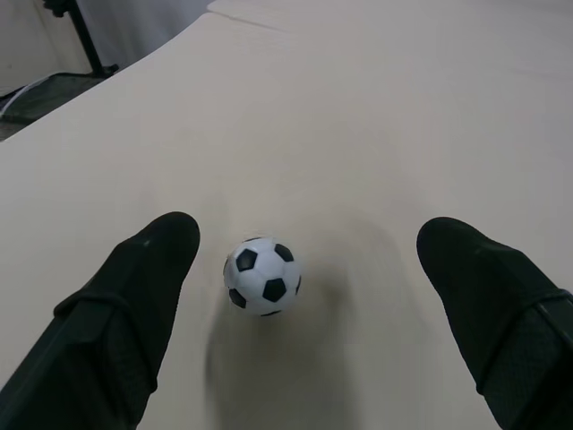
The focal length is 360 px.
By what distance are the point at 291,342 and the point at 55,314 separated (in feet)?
0.241

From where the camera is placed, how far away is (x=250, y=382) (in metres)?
0.109

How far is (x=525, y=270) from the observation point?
0.067 m

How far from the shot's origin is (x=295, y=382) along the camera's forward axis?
0.356ft

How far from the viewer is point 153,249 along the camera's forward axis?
0.252 feet

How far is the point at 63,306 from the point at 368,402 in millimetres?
84

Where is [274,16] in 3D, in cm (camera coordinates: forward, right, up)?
(36.0, -1.3, 20.6)

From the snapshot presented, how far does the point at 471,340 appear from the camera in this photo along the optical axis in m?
0.076

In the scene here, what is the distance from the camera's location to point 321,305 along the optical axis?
0.410 feet

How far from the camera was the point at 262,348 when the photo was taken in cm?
11.5

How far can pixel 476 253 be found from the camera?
3.04 inches

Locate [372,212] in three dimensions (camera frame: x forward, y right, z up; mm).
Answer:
(154, 37, 2)

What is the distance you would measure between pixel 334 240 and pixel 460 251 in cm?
6.4

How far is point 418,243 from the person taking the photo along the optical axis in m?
0.104

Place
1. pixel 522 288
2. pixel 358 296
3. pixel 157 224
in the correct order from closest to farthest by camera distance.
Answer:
pixel 522 288, pixel 157 224, pixel 358 296

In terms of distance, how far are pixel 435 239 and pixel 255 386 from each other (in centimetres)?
6.9

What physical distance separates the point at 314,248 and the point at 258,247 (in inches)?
1.41

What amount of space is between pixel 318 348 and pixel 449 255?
0.173ft

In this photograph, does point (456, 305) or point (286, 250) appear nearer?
point (456, 305)

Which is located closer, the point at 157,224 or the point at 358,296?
the point at 157,224

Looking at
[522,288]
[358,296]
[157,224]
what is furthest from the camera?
[358,296]

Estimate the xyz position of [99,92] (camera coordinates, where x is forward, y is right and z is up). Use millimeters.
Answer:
(254, -136, 90)

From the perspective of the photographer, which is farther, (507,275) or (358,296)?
(358,296)
